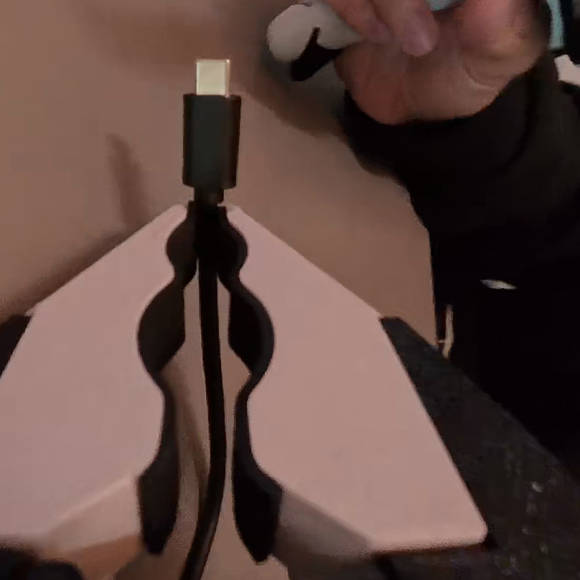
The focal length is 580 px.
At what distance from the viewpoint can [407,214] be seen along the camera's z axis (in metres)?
0.333

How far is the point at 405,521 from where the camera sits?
70mm

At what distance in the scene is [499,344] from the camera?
1.441 feet

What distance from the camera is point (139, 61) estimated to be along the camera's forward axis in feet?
0.611

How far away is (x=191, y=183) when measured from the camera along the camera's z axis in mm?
132

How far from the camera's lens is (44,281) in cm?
14.6

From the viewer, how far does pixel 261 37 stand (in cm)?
24.8

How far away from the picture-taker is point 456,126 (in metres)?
0.282

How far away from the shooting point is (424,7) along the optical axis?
19.8 centimetres
